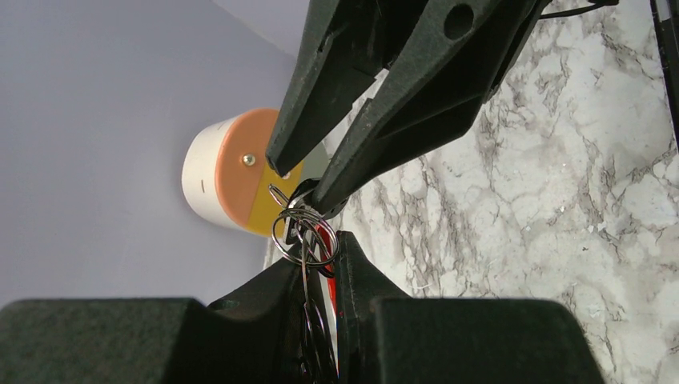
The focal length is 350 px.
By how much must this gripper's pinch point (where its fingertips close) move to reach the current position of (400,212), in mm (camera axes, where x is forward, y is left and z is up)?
(446, -107, -9)

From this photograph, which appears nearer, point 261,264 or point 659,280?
point 659,280

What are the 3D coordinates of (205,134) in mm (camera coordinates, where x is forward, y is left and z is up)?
(656, 260, 119)

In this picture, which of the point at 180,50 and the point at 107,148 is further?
the point at 180,50

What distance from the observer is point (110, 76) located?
624mm

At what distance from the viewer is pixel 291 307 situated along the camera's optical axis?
0.081 meters

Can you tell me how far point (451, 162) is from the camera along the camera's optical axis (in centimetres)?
55.4

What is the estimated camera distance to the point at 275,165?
0.141 m

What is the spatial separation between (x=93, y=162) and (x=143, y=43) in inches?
10.28

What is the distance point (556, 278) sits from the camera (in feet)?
1.346

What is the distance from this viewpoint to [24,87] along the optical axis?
0.531 metres

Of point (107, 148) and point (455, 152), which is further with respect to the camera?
point (107, 148)

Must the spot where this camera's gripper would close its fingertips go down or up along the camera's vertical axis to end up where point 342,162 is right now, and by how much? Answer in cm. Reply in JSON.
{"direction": "up", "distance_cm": 3.1}

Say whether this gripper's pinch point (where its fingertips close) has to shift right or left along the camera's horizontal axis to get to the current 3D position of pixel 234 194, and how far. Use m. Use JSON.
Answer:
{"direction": "left", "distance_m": 0.172}

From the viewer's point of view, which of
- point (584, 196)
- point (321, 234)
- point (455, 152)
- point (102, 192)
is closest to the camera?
point (321, 234)

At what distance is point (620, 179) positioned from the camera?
15.52 inches

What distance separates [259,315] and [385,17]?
127mm

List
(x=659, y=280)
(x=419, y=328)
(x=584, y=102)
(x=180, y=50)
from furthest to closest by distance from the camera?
(x=180, y=50), (x=584, y=102), (x=659, y=280), (x=419, y=328)

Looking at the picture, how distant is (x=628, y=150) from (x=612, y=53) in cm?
13.6

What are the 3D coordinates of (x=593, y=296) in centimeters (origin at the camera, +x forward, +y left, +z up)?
(38.1, -27.9, -11.1)

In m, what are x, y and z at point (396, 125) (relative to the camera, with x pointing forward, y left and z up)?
(0.128, -0.020, 0.026)

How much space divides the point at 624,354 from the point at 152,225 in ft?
2.364

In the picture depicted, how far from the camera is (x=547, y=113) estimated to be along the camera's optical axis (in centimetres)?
47.3

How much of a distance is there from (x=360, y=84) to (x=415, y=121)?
37 millimetres

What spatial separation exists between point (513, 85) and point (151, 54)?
67.0cm

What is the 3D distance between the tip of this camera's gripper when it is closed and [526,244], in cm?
38.5

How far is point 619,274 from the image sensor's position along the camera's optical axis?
0.371m
